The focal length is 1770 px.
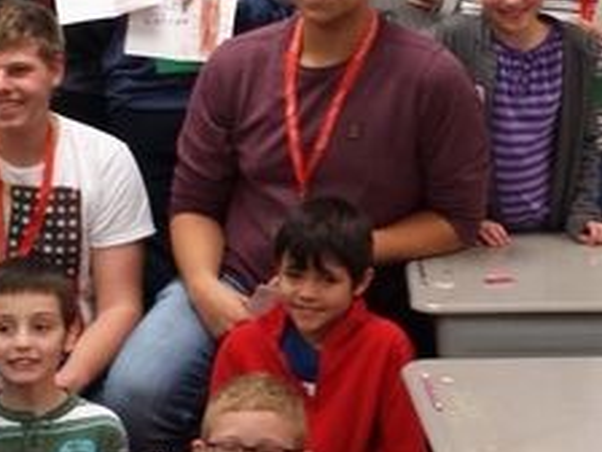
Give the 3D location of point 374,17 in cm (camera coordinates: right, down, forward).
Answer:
(14, -39, 335)

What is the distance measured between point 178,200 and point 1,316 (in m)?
0.69

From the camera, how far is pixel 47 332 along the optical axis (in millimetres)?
2778

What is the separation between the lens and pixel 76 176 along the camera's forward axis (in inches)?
130

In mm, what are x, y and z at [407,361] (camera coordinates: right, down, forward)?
(175, 224, 2947)

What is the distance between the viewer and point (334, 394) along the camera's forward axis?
294 cm

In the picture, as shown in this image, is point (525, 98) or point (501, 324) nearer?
point (501, 324)

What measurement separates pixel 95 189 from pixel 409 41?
2.14ft

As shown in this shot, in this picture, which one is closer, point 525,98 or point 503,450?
point 503,450

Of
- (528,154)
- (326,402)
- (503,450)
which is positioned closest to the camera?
(503,450)

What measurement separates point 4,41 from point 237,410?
89 centimetres

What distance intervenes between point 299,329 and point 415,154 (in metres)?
0.50

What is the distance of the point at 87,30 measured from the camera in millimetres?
3895

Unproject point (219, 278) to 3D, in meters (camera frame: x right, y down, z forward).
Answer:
(-0.16, 0.10, 3.34)

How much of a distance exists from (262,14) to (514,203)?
2.26ft

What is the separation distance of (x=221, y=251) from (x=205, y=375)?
0.26 m

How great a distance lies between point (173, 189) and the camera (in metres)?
3.41

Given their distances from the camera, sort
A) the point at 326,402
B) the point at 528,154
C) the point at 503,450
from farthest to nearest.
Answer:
the point at 528,154 → the point at 326,402 → the point at 503,450

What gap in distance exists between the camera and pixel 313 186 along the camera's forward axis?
3284 mm

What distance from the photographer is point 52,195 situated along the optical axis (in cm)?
328

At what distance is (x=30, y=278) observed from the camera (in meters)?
2.83

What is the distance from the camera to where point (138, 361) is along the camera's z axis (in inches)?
126

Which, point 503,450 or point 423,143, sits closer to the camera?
point 503,450
